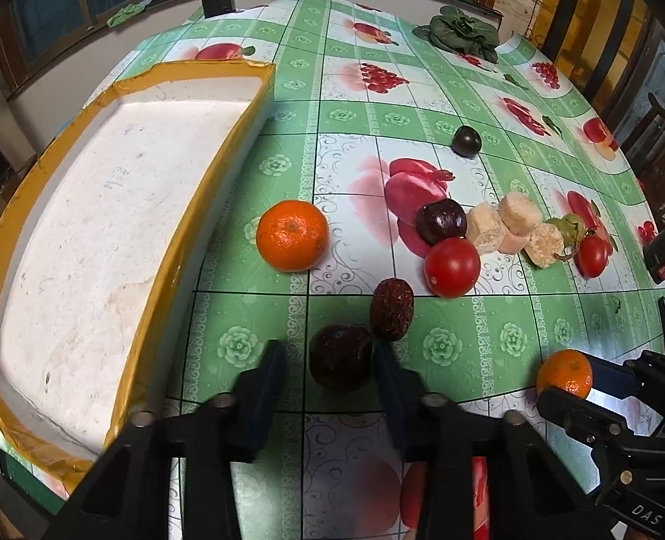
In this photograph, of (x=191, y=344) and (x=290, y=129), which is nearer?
(x=191, y=344)

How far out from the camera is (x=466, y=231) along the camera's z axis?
147 mm

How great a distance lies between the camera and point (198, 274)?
141mm

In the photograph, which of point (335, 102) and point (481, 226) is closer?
point (481, 226)

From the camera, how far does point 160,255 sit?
142 mm

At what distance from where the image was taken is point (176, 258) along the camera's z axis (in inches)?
3.82

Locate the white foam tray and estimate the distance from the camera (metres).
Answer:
(93, 232), 0.143 metres

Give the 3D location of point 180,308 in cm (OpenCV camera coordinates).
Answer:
(-7.1, 1.8, 11.6)

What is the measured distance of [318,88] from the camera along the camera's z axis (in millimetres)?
241

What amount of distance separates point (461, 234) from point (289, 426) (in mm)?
133

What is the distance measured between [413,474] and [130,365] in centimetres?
12.9

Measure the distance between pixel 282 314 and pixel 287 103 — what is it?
0.657 ft

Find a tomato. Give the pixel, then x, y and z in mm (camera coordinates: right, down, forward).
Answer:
[452, 267], at (57, -1, 125)

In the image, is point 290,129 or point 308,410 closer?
point 308,410

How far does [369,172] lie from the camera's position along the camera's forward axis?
18.3 centimetres

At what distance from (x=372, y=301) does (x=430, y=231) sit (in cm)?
5.3

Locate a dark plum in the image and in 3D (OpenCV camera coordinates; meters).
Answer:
(340, 356), at (0.003, 0.034, 0.106)

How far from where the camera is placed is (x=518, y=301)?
0.146 metres

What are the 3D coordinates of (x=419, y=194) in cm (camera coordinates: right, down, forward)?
(5.9, -5.1, 17.8)

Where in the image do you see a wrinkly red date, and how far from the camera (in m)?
(391, 308), 0.121 m

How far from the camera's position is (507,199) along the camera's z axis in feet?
0.469
